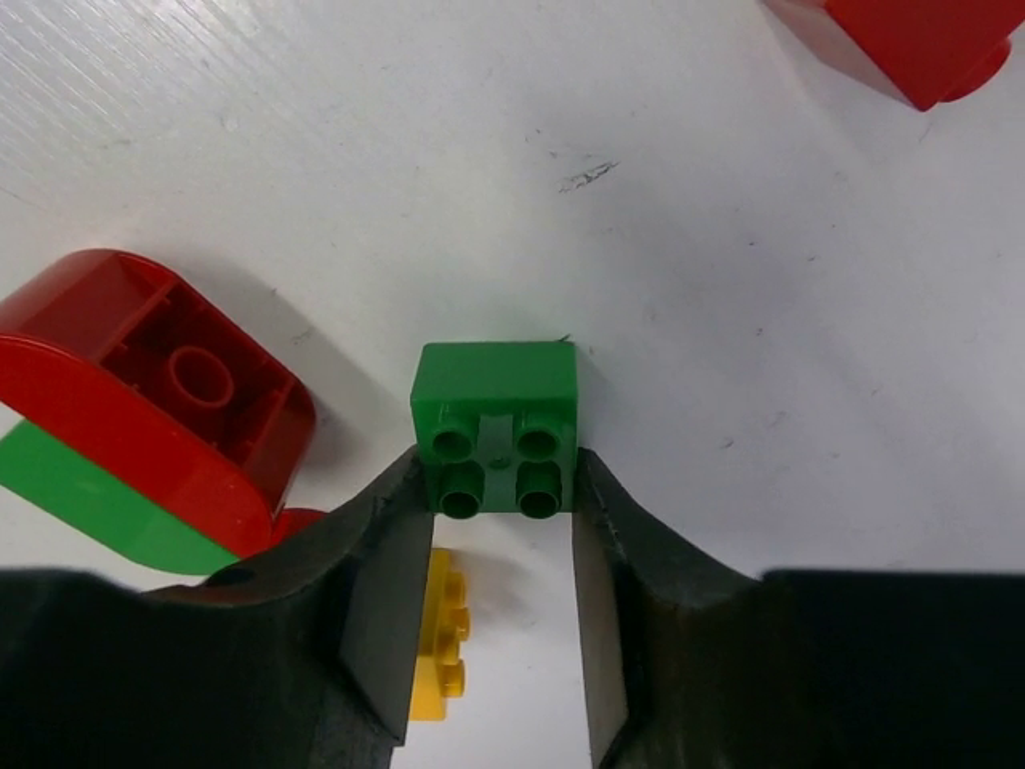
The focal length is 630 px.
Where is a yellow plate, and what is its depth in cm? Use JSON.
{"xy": [441, 633], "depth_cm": 15.6}
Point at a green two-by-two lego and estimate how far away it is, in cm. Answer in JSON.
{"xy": [494, 420], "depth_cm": 12.3}
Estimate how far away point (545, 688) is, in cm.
21.8
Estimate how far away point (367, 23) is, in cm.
9.7
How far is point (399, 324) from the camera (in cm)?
12.9
